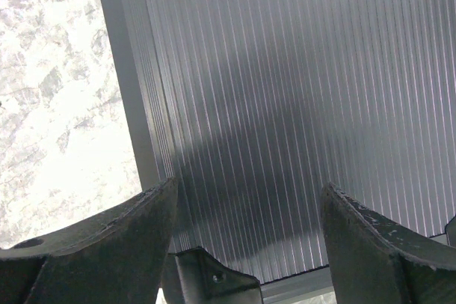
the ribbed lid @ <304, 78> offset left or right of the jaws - 2.7cm to the right
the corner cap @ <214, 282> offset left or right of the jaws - 1.7cm to the left
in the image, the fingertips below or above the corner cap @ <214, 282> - above
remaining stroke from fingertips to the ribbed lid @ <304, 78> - 5.0cm
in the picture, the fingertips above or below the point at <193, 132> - below
